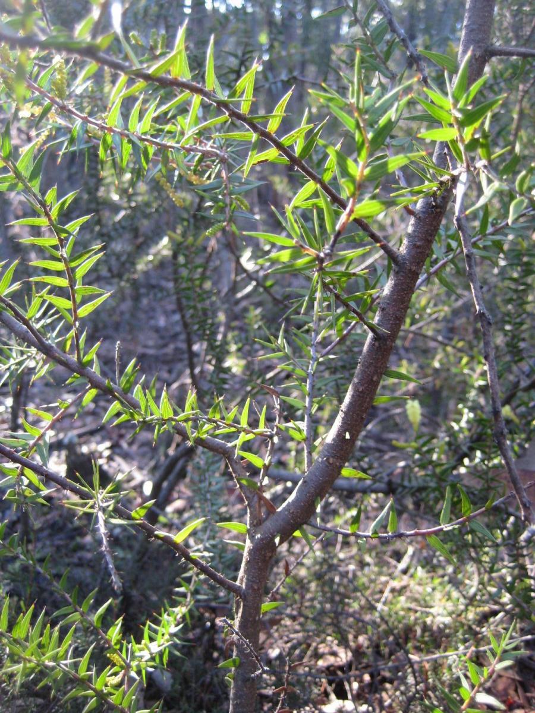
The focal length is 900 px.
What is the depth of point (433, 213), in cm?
43.0
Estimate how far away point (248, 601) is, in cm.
48.0
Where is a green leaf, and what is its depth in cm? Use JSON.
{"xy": [387, 165], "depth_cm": 33.4}
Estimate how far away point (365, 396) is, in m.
0.450
